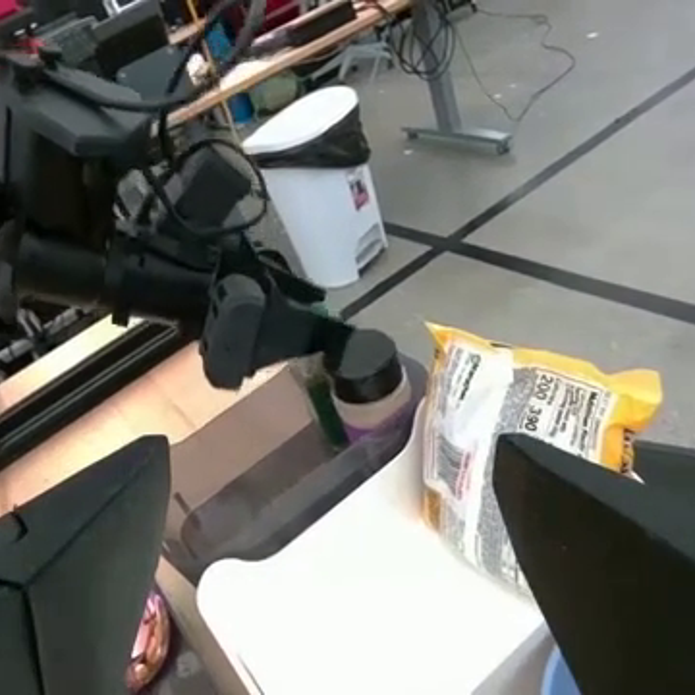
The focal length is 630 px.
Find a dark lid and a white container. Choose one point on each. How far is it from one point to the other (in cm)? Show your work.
Dark lid: pixel (367, 369), depth ≈ 37.2 cm
White container: pixel (325, 199), depth ≈ 219.2 cm
Offset in the image plane ≈ 56.4 cm
Depth offset = 219.2 - 37.2 = 182.0 cm
Straight-line distance = √(offset in the image plane² + depth offset²) = √(56.4² + 182.0²) = 190.5 cm
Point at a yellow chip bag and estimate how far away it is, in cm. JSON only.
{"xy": [508, 389], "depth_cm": 30.7}
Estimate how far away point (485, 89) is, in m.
3.47
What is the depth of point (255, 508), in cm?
46.4
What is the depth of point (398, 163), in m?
3.14
